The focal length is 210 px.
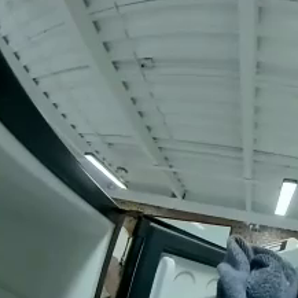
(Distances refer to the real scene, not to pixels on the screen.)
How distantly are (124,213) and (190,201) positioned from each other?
4049mm

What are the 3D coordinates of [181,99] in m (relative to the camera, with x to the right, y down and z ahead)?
(0.346, -0.568, 2.475)

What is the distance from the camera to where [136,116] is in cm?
300.8

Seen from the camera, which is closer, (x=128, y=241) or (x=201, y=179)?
(x=128, y=241)

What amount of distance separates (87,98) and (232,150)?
212.7cm

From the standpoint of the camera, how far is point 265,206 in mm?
3383

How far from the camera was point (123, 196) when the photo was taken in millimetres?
4604

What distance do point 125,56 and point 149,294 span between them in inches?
96.00

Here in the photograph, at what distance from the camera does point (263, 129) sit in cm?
218.2

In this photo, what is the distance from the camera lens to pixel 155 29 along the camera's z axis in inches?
76.87

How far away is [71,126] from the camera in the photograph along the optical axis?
4.038 m

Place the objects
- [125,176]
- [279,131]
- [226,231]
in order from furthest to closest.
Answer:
[125,176], [279,131], [226,231]

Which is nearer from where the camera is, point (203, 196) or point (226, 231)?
point (226, 231)

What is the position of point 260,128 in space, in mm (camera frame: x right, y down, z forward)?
(1211, -292, 2186)

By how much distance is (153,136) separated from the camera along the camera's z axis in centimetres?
333.0

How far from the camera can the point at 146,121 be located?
3.099 meters

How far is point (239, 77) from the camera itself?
6.177 ft

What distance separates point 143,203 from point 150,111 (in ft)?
7.191

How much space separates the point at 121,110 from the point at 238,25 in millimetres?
1675

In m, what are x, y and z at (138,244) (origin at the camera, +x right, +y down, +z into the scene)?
(-0.020, 0.112, 0.246)

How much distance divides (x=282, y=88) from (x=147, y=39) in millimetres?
1335

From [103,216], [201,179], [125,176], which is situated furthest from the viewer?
[125,176]
